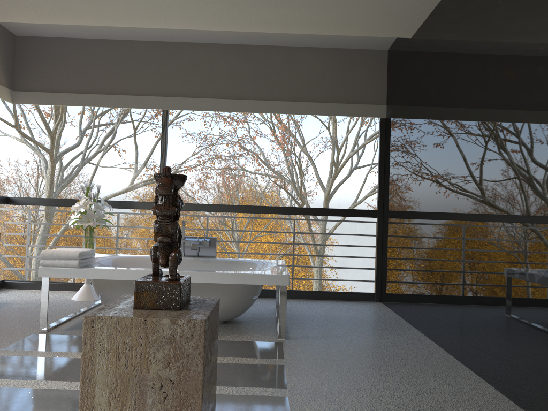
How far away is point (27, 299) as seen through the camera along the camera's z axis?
497 cm

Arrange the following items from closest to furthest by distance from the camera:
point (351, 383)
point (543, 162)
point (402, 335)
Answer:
1. point (543, 162)
2. point (351, 383)
3. point (402, 335)

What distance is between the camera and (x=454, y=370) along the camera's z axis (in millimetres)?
3083

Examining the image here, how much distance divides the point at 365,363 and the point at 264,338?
2.88ft

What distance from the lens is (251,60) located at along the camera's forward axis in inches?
223

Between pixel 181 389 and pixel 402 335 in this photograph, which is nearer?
pixel 181 389

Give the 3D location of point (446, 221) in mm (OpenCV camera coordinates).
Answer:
(1311, 161, 3616)

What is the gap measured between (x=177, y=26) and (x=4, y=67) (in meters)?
2.28

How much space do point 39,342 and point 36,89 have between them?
11.2 ft

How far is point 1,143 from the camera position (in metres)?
7.56

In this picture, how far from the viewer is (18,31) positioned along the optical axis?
18.1 ft

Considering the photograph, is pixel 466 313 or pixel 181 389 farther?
pixel 466 313

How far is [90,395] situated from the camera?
1.12 meters

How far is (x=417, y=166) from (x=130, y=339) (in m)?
3.71

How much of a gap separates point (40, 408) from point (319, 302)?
355 centimetres

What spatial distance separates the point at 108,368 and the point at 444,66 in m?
3.49

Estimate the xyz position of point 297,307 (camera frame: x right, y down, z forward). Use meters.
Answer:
(0.25, 1.14, 5.03)

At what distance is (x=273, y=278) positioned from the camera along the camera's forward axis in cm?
369

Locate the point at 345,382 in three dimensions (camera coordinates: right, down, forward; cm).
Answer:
(42, 106, 277)

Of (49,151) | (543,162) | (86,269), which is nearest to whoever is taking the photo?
(543,162)

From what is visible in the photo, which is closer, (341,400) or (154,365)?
(154,365)

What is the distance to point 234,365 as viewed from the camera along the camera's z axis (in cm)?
301

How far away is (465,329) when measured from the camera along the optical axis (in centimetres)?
320
